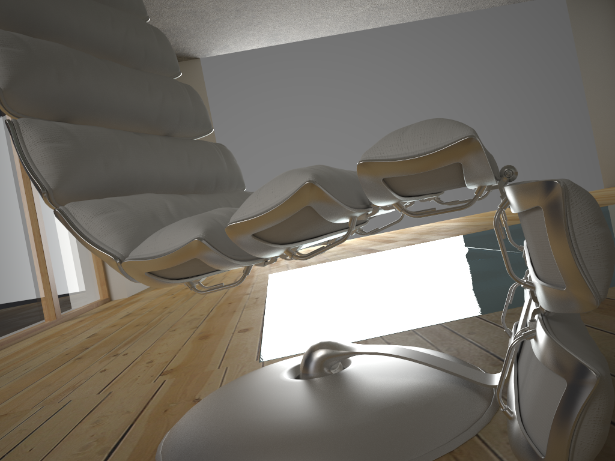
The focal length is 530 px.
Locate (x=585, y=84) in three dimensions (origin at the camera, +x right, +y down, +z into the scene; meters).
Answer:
(3.44, -1.61, 6.59)

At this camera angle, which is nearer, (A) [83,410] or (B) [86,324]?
(A) [83,410]

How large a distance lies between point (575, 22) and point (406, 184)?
23.7ft

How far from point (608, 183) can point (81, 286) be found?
6.08 metres

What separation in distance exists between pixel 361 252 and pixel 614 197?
91.4 inches

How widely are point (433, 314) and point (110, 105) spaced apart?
949 mm

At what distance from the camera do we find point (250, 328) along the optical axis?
1.73 meters

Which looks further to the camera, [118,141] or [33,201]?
[33,201]

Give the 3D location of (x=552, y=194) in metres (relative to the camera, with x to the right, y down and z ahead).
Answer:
(0.22, -0.02, 0.48)

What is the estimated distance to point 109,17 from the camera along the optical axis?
102 cm

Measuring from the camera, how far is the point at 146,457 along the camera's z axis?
81cm

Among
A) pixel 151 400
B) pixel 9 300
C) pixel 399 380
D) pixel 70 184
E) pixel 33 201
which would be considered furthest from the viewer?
pixel 33 201

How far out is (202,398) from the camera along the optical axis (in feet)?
3.49

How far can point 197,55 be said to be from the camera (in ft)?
20.3

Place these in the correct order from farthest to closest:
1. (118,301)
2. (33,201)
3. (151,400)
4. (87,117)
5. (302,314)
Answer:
(118,301) > (33,201) > (302,314) > (151,400) > (87,117)

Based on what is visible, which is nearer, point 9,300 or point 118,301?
point 9,300

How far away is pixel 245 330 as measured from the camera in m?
1.72

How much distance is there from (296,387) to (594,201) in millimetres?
496

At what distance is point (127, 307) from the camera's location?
131 inches

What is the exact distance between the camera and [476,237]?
3.38m

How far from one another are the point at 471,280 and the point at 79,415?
1.28 metres

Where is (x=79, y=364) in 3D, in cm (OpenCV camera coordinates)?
(-73, 48, 170)

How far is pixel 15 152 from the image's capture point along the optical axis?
3038 mm
